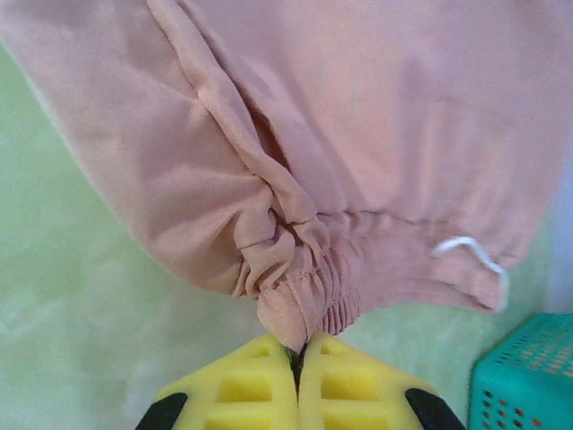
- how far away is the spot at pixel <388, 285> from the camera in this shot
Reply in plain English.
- From where the picture was taken, the spot at pixel <388, 285> is about 22.4 centimeters away.
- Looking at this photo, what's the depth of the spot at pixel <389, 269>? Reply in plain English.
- The camera sees the spot at pixel <389, 269> at a depth of 21.8 centimeters.
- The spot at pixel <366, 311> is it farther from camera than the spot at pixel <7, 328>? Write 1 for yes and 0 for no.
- 1
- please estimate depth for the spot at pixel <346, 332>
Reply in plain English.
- Seen from the camera, the spot at pixel <346, 332> lies at a depth of 21.1 centimeters.
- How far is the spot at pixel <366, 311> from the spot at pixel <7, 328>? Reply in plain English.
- As the crow flies, the spot at pixel <366, 311> to the spot at pixel <7, 328> is 17.9 centimeters.
